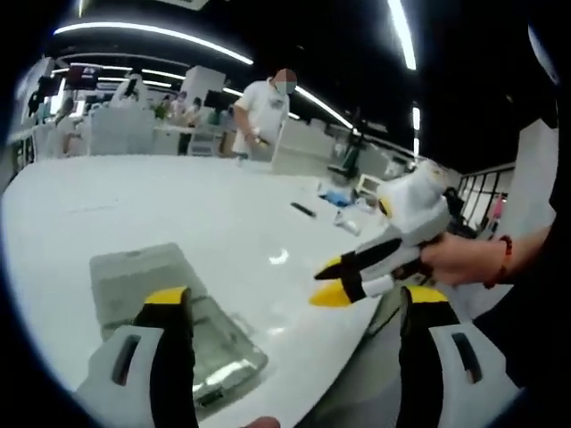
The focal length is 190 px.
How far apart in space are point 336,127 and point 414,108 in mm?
2253

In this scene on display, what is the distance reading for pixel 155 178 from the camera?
22.44 inches

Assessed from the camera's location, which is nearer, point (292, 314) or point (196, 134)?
point (292, 314)

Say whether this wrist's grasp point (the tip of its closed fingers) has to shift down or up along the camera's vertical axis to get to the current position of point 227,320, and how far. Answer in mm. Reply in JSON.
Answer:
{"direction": "down", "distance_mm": 83}

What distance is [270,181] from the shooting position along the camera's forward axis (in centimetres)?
102.2

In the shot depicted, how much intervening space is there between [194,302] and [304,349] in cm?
16.5

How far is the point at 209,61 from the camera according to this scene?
3.384 metres

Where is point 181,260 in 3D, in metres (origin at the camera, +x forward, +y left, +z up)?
(0.251, 0.174, -0.082)

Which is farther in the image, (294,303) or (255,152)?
(255,152)

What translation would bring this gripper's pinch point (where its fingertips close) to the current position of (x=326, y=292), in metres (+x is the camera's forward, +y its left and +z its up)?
(0.068, -0.040, -0.042)

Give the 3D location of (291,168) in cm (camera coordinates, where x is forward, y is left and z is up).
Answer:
(128.9, 1.4, 27.5)

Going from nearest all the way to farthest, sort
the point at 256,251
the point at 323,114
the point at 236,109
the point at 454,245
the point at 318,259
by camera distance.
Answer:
the point at 454,245 → the point at 256,251 → the point at 318,259 → the point at 236,109 → the point at 323,114

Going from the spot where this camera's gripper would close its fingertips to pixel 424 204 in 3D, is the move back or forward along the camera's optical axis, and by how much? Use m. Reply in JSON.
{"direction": "forward", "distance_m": 0.026}

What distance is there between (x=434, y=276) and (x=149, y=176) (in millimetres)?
849

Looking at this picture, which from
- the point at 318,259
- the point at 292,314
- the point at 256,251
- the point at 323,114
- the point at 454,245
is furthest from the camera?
the point at 323,114

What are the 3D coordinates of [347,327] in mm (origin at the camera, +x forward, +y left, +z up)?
(274, -95, -209)

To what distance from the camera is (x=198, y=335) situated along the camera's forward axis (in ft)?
0.604

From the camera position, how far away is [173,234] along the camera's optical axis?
349 mm

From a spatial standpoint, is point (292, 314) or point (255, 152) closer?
point (292, 314)

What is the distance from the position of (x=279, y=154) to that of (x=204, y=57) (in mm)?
4428

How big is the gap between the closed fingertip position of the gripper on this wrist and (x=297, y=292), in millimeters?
232

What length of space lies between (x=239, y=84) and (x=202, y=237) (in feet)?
16.534

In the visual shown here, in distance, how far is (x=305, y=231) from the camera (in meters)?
0.583

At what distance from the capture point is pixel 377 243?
0.220m

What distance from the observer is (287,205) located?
753 millimetres

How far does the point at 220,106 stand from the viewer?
320.7 centimetres

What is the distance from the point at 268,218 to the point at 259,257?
0.206m
